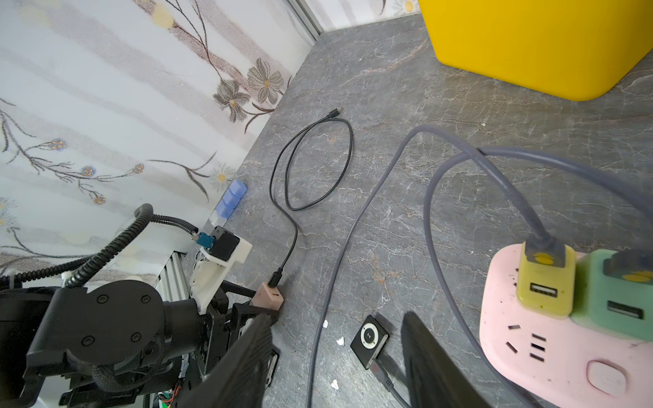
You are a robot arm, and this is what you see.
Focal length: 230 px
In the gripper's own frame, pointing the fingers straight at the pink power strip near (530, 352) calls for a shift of 140 millimetres right and 76 millimetres down.
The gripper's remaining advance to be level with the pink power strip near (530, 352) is 38 millimetres.
